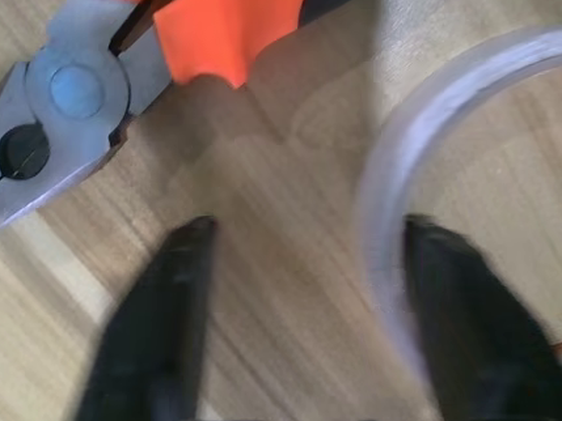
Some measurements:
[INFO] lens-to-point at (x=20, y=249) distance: 115 millimeters.
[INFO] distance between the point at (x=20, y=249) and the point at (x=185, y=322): 51 millimeters.
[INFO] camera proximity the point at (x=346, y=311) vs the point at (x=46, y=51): The point at (x=46, y=51).
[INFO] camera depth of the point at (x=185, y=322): 89 millimeters.
